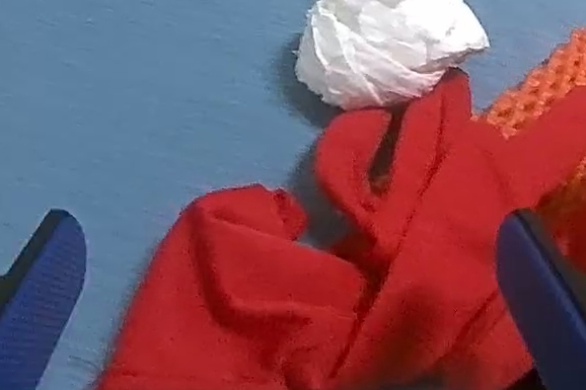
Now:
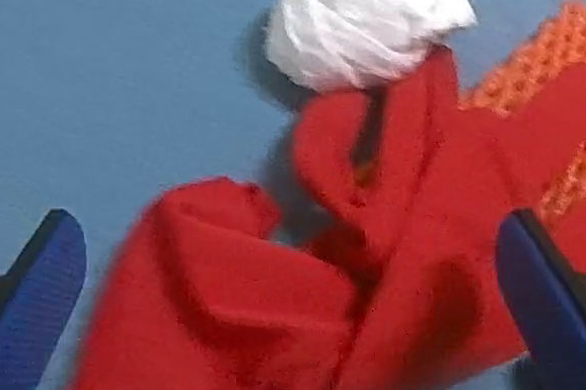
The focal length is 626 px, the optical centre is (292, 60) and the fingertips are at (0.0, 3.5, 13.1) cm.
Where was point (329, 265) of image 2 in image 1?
[344, 262]
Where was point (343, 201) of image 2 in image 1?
[358, 206]
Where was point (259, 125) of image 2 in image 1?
[288, 138]
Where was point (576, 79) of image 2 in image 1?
[581, 102]
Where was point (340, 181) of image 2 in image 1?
[357, 189]
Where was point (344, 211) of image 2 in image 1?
[359, 215]
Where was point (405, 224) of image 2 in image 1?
[410, 227]
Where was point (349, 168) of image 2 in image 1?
[366, 178]
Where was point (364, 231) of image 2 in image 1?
[375, 232]
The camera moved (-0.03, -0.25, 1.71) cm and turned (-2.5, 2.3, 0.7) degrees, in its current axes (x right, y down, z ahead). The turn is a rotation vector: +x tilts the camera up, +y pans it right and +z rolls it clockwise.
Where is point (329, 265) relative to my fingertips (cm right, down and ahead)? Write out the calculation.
In image 1: (344, 262)
Lens distortion: small
Without the rotation = (344, 262) rotated by (2.5, -2.3, -0.7) degrees = (321, 231)
Disparity in y = 231 - 265 = -34 px
Pixels from centre = 231 - 60 = 171 px
Depth = (focal length * move down - pixels from centre * move ahead) / disparity = (626 * (-0.25) - 171 * 1.71) / (-34) = (-156.5 - 292.41) / (-34) = -448.91 / (-34) = 13.2 cm
Right of the camera ~ 0.8 cm
Down from the camera ~ 4.5 cm
Offset = (right, down, depth) - fingertips = (0.8, 4.5, 13.2) - (0.0, 3.5, 13.1) = (0.8, 1.0, 0.1) cm
Is that point where the fingertips would close? maybe
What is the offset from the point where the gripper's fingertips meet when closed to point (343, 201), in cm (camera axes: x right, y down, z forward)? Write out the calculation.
In image 1: (358, 206)
Lens distortion: small
Without the rotation = (358, 206) rotated by (2.5, -2.3, -0.7) degrees = (334, 176)
Disparity in y = 176 - 201 = -25 px
Pixels from centre = 176 - 60 = 116 px
Depth = (focal length * move down - pixels from centre * move ahead) / disparity = (626 * (-0.25) - 116 * 1.71) / (-25) = (-156.5 - 198.36) / (-25) = -354.86 / (-25) = 14.2 cm
Right of the camera = (x - centre x) * depth / focal length = (343 - 292) * 14.2 / 626 = 1.2 cm
Down from the camera = (y - centre y) * depth / focal length = (201 - 60) * 14.2 / 626 = 3.2 cm
Offset = (right, down, depth) - fingertips = (1.2, 3.2, 14.2) - (0.0, 3.5, 13.1) = (1.2, -0.3, 1.1) cm
Is that point where the fingertips would close? maybe
